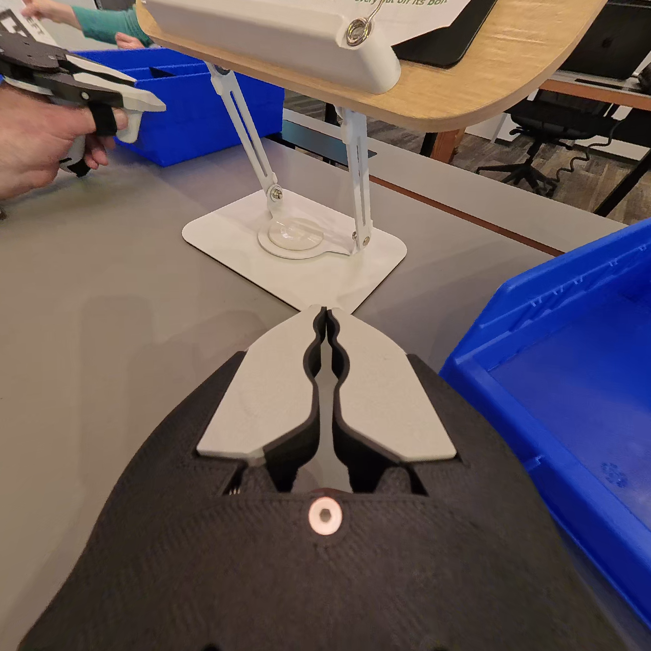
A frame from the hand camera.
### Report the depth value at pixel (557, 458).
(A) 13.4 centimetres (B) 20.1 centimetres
(A) 13.4 centimetres

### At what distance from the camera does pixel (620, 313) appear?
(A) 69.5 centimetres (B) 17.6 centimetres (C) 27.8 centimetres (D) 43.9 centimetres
(C) 27.8 centimetres

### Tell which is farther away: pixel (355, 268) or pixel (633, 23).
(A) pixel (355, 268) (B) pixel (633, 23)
(B) pixel (633, 23)

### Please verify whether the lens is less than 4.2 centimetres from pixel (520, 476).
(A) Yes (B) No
(B) No

